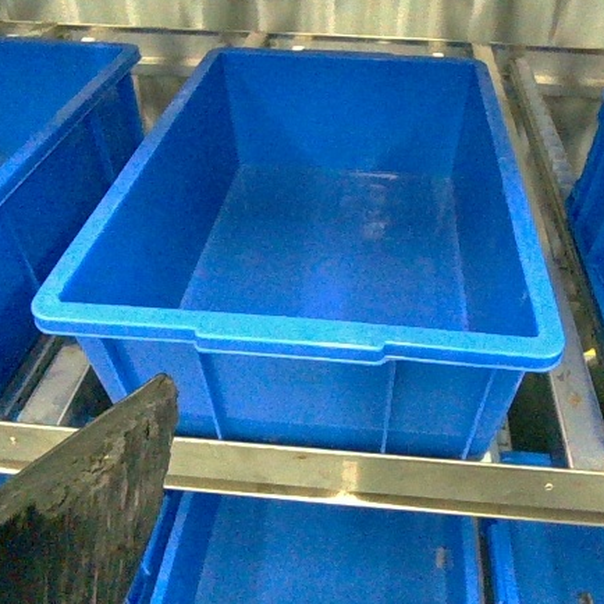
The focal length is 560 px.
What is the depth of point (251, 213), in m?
0.737
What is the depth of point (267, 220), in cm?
72.2
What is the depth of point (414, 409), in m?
0.409
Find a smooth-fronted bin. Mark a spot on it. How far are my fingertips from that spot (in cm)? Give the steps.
Where the fingertips would meet: at (400, 395), depth ≈ 10.2 cm
Smooth-fronted bin: at (313, 248), depth ≈ 67.6 cm
Ahead = object depth - fingertip depth = 67.6 - 10.2 = 57.4 cm
Right of the fingertips ≈ -5.5 cm
Down from the fingertips ≈ -5.7 cm
Straight-line distance = sqrt(ahead^2 + right^2 + down^2) = sqrt(57.4^2 + (-5.5)^2 + (-5.7)^2) = 57.9 cm
